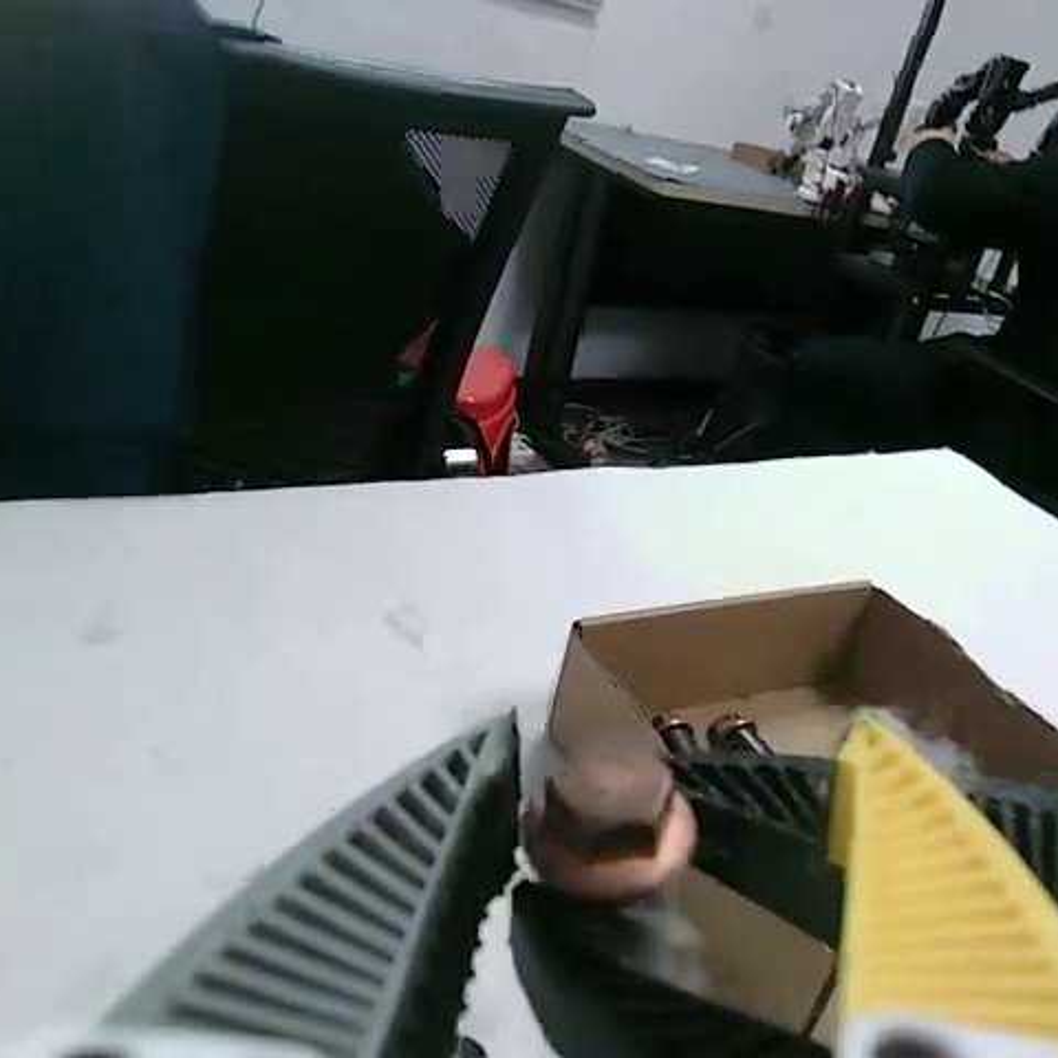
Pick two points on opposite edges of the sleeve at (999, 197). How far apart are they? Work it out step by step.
True span ≈ 11.7 cm
Edge pixels: (997, 247), (1001, 164)
Apparent span = √((1001 - 997)² + (247 - 164)²) = 83 px
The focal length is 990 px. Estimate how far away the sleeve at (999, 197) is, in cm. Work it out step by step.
Distance = focal length · true span / apparent span = 990 · 11.7 / 83 = 139.6 cm
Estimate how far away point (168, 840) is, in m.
0.294
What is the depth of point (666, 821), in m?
0.120
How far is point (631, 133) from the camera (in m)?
2.154
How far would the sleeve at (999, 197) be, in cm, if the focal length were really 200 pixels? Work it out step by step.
Distance = focal length · true span / apparent span = 200 · 11.7 / 83 = 28.2 cm
